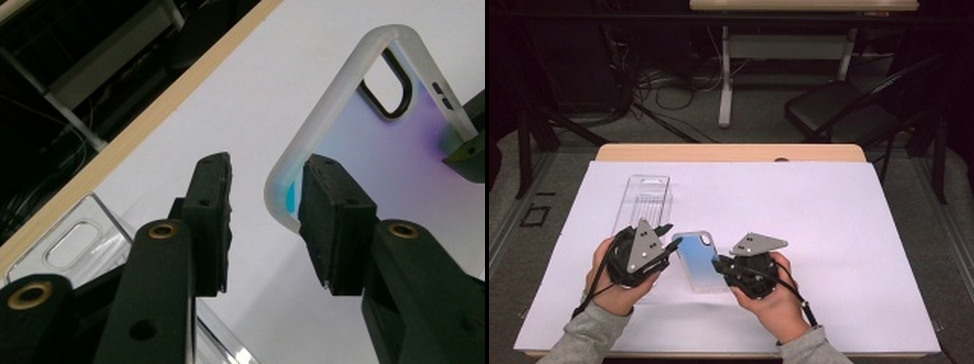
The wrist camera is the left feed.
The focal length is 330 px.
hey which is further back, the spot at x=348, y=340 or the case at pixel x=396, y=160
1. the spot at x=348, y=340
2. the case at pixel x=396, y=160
1.
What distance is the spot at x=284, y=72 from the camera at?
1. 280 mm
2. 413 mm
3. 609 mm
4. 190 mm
2.
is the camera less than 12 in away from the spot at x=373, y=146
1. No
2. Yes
2.
